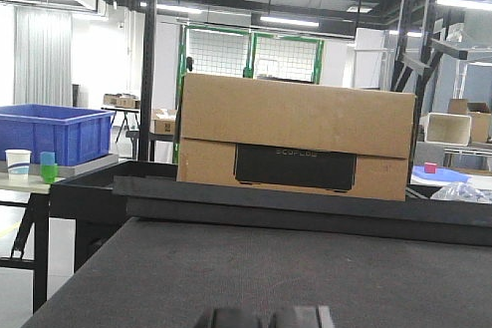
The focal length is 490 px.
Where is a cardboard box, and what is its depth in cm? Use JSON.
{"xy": [260, 134], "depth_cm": 94.8}
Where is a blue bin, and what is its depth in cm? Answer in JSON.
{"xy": [76, 134], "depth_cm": 150.3}
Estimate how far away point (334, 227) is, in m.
0.966
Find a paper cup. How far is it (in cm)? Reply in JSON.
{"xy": [19, 159], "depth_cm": 137.3}
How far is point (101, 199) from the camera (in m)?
1.309
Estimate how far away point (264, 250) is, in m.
0.827
